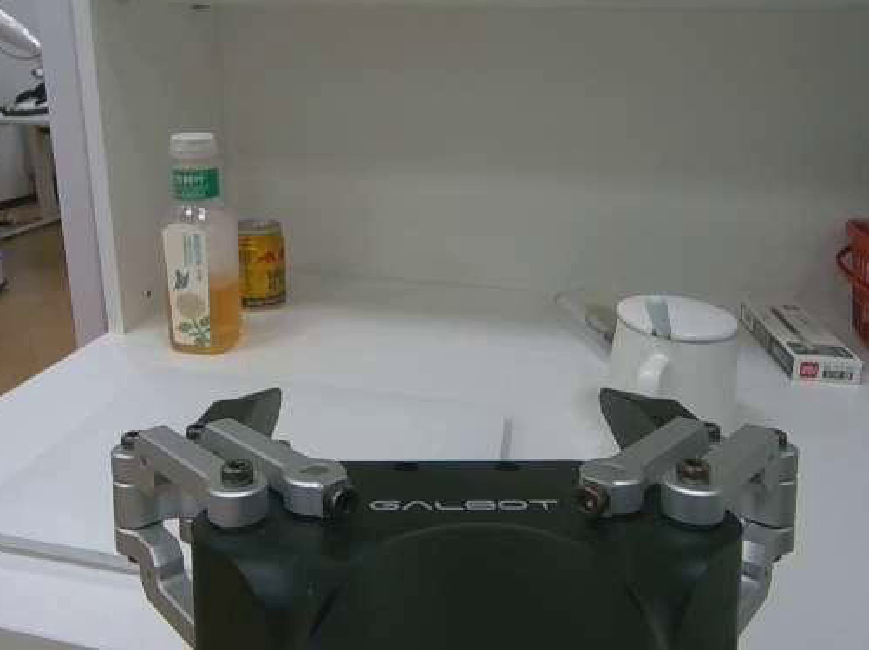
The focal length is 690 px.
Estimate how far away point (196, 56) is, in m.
0.790
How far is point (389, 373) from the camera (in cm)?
61.2
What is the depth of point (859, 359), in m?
0.596
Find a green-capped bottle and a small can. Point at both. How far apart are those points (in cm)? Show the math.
Green-capped bottle: pixel (198, 245), depth ~ 61.2 cm
Small can: pixel (261, 264), depth ~ 73.7 cm
Difference across the image ~ 3.6 cm
Depth difference = 73.7 - 61.2 = 12.5 cm
Total distance = sqrt(difference across the image**2 + depth difference**2) = sqrt(3.6**2 + 12.5**2) = 13.0 cm
